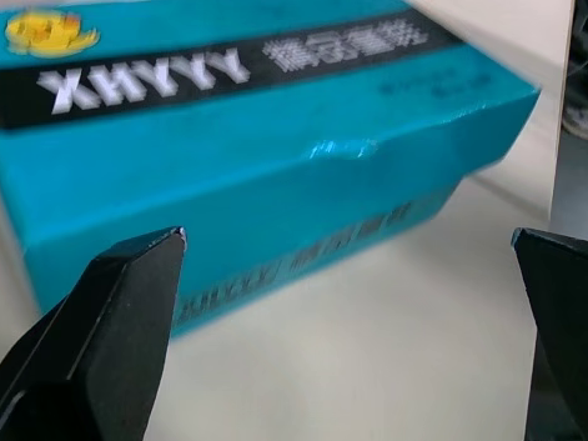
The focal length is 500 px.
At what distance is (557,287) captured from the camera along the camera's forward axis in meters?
0.087

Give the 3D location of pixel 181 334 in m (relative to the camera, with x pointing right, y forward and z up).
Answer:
(-0.043, 0.192, -0.044)

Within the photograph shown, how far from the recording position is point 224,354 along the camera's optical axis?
190mm

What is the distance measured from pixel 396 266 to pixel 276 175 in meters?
0.108

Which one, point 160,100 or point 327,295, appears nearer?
point 160,100

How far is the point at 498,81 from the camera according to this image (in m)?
0.204

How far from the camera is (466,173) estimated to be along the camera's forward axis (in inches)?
8.68

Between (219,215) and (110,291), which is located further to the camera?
(219,215)

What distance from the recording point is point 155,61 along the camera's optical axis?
171 mm

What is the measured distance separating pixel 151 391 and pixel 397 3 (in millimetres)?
223

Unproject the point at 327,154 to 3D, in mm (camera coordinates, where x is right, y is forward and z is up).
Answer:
(11, 155, 21)

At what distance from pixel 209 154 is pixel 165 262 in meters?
0.059

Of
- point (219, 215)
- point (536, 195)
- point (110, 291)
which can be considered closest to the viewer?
point (110, 291)

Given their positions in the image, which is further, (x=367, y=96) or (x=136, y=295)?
(x=367, y=96)

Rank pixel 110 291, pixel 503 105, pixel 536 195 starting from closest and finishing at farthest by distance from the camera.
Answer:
pixel 110 291 < pixel 503 105 < pixel 536 195

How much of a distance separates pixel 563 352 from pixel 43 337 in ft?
0.270

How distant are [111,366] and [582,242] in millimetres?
79

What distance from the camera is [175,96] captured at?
0.525 feet

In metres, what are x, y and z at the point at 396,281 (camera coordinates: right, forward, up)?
(0.048, 0.227, -0.028)

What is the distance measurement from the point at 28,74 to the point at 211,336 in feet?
0.363

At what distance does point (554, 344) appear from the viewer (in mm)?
87

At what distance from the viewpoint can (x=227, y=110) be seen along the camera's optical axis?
0.524ft

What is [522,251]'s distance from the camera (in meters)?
0.103
